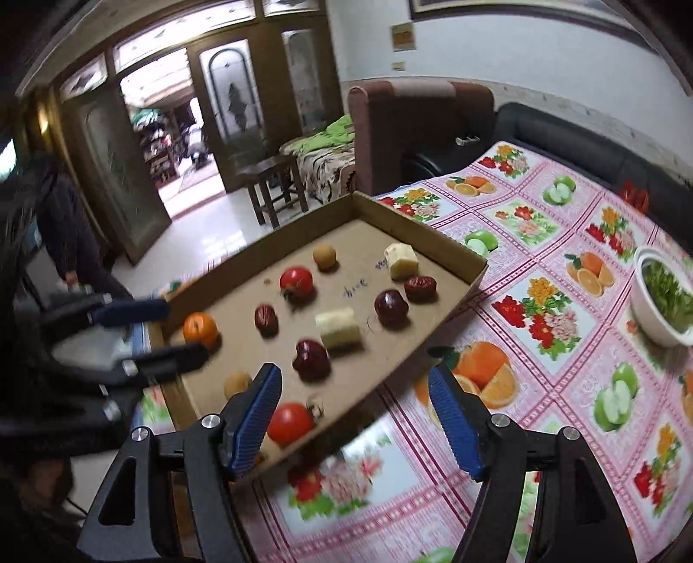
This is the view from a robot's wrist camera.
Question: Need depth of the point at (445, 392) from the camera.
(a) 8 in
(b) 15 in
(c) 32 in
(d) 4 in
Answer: (d) 4 in

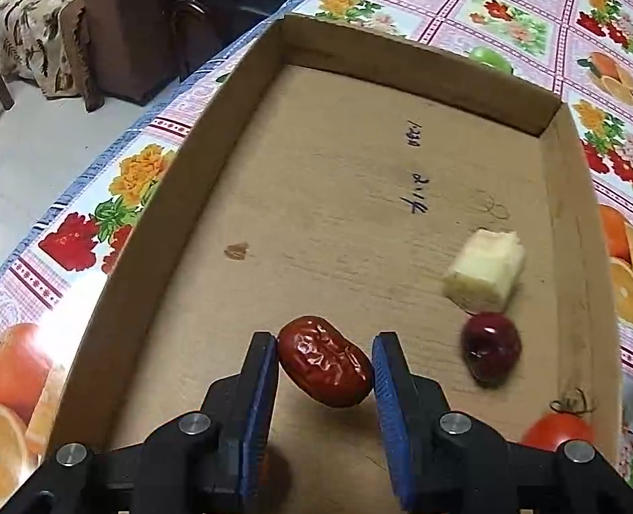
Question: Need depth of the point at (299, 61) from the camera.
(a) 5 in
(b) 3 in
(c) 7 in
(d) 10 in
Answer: (d) 10 in

